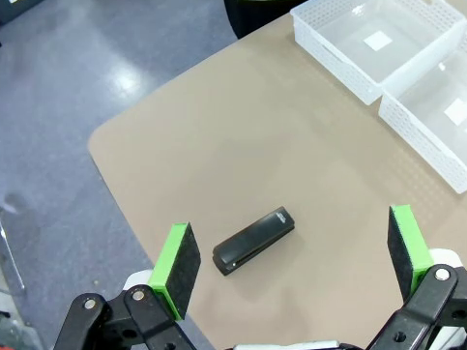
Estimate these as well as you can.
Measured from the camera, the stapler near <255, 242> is 17.1 inches away.
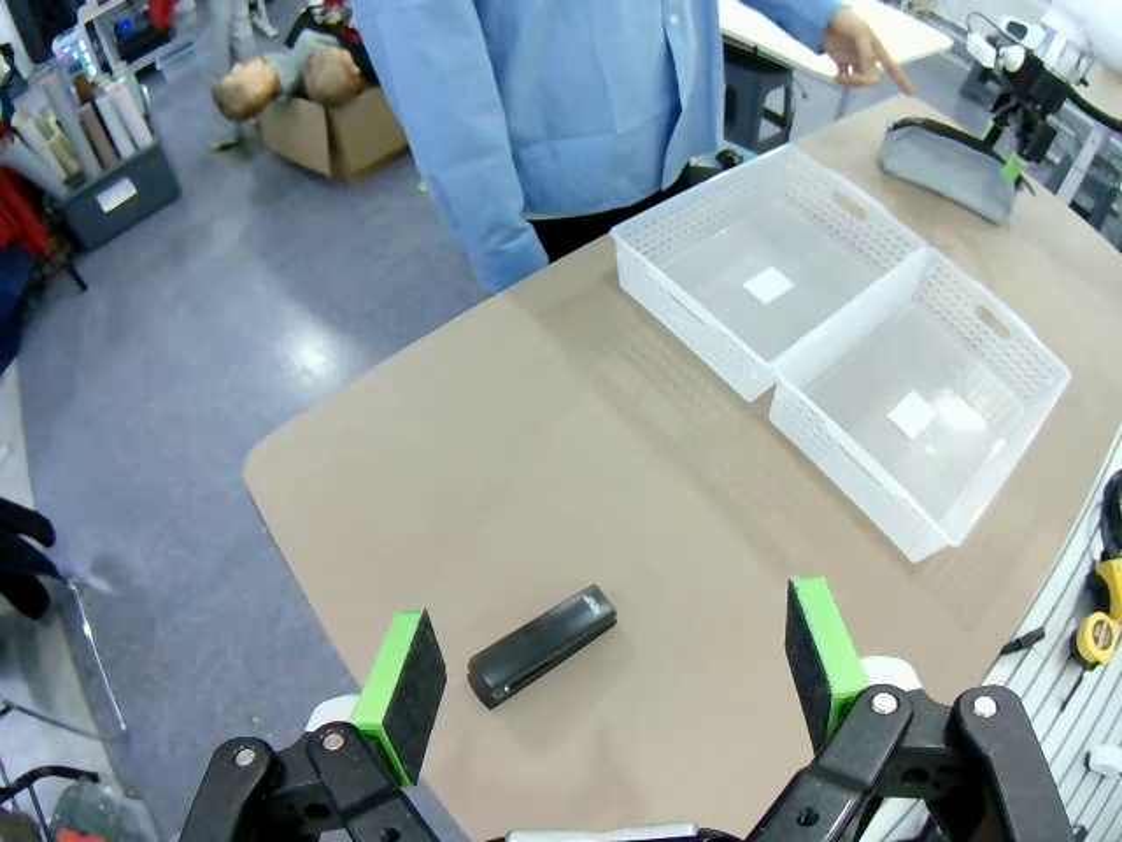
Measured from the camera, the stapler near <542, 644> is 17.1 inches away.
